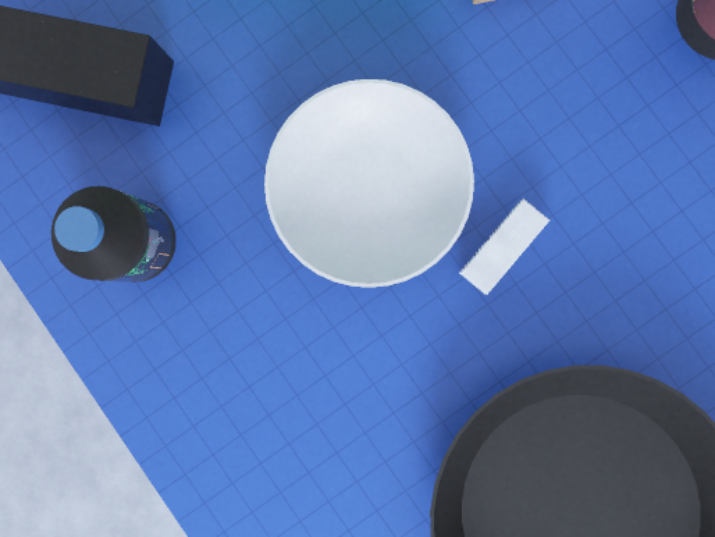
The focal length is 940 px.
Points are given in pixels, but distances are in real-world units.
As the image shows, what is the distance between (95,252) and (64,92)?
13.7 centimetres

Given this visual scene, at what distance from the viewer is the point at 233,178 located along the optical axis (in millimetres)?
772

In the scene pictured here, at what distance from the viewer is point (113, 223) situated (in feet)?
2.128

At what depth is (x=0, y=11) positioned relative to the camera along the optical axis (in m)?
0.700

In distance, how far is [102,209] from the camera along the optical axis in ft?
2.127

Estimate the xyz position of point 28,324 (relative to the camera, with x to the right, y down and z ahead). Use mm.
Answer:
(-590, 101, 1670)

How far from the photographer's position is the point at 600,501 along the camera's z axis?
75.1 centimetres

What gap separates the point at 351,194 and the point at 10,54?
28.3 centimetres

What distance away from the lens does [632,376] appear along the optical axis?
71.4 cm

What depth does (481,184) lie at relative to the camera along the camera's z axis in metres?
0.765

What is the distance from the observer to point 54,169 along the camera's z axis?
777mm

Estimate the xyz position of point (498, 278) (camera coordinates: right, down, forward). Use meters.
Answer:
(0.111, 0.008, 0.742)

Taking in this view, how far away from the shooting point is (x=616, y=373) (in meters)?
0.716

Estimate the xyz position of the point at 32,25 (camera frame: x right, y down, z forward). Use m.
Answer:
(-0.244, -0.183, 0.699)

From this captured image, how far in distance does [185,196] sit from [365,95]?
0.169 meters
